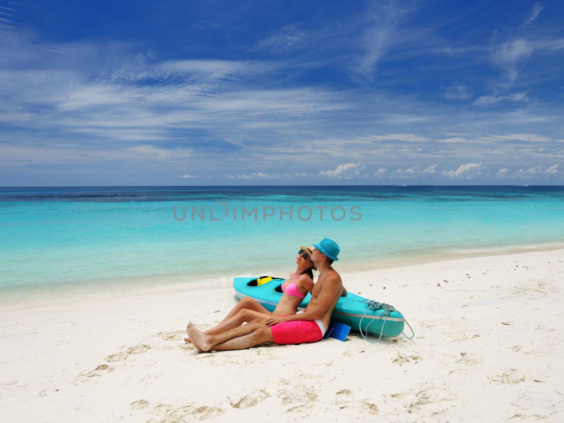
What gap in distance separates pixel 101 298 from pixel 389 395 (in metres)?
5.17

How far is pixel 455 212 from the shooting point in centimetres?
2457

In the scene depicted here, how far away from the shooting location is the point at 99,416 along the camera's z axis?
8.52 feet

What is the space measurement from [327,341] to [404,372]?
0.90 meters

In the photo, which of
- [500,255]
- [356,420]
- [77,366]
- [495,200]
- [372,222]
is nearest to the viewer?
[356,420]

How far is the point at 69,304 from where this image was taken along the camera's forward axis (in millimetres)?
5953

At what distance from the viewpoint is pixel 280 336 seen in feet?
12.5

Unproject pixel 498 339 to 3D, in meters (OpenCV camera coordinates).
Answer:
(2.08, 1.24, 3.83)

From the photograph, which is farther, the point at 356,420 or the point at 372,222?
the point at 372,222

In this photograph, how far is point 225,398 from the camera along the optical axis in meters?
2.77

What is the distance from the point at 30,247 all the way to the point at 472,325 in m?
11.8

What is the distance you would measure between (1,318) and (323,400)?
4.84 metres

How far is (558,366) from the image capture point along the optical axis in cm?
318

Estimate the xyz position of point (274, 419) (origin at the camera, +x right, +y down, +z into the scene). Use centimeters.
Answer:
(-5, 136, 252)

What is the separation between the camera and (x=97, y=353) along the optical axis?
3.77 m

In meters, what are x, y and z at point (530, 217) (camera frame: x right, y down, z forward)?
(12.85, 0.33, 20.62)

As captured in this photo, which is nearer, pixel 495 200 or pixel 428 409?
pixel 428 409

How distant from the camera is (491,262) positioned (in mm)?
8461

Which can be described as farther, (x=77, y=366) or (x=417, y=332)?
(x=417, y=332)

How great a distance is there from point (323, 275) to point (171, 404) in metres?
1.94

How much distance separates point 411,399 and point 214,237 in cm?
1104

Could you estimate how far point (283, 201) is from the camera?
3992 centimetres

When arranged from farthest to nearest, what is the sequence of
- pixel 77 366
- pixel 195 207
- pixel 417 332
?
pixel 195 207, pixel 417 332, pixel 77 366
